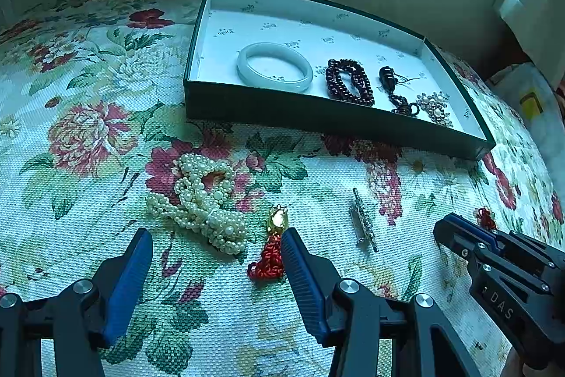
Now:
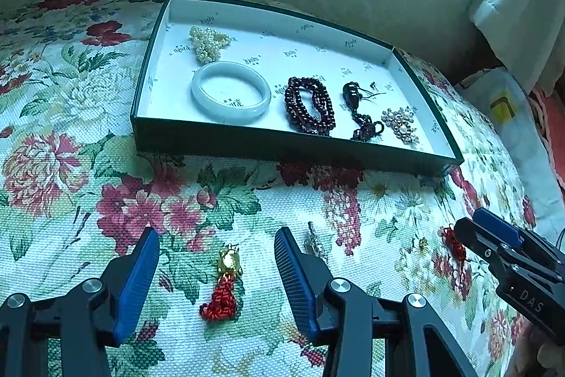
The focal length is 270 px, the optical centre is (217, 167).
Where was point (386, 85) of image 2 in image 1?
[419, 72]
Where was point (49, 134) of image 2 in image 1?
[97, 103]
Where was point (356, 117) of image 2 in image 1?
[392, 99]
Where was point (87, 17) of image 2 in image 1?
[128, 6]
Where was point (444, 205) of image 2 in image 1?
[478, 188]
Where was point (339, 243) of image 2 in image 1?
[382, 213]
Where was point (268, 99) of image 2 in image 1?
[310, 77]
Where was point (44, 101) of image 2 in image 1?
[91, 75]
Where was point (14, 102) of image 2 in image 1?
[60, 77]
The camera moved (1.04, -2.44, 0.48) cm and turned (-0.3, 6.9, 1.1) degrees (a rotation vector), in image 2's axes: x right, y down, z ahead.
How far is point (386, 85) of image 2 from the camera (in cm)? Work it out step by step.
In image 1: (419, 72)
Lens distortion: too large to triangulate
Depth by eye ≈ 30.5 cm
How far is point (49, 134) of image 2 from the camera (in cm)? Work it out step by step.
In image 1: (97, 103)
Lens distortion: too large to triangulate
Depth by eye ≈ 18.0 cm
